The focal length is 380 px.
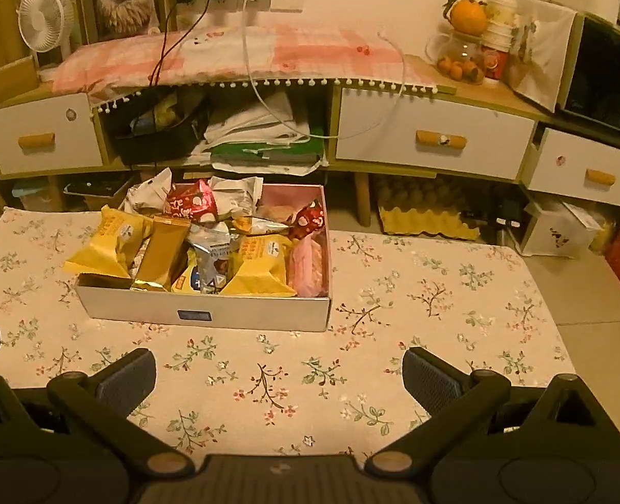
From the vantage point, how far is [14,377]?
27.8 centimetres

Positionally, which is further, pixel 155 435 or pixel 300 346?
pixel 300 346

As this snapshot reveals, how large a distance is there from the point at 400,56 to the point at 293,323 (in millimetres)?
664

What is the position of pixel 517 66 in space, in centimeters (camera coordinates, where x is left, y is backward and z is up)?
(-55.8, -81.7, 49.0)

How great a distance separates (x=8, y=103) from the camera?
67.7 centimetres

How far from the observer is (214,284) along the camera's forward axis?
0.36 m

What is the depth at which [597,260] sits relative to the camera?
0.99 m

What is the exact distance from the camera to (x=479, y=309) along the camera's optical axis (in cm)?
39.7

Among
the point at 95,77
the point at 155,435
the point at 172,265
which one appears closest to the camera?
the point at 155,435

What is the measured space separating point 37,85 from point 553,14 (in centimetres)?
126.8

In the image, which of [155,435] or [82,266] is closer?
[155,435]

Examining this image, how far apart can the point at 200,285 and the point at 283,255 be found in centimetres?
8.9

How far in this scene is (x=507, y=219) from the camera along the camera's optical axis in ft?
2.96

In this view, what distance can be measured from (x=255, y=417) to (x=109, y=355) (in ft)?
0.51

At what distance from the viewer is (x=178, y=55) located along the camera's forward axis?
71.2cm

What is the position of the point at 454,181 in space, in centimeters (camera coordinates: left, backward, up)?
(-45.1, -111.3, 22.0)

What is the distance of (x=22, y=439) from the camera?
0.05 metres

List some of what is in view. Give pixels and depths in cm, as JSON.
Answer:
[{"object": "long cabinet", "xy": [433, 139], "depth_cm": 79.3}, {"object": "white cardboard box", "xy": [205, 311], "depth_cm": 34.2}, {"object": "brown bar", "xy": [164, 256], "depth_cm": 36.7}, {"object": "egg tray", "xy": [428, 221], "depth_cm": 101.2}, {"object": "low table", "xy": [436, 303], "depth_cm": 40.2}]
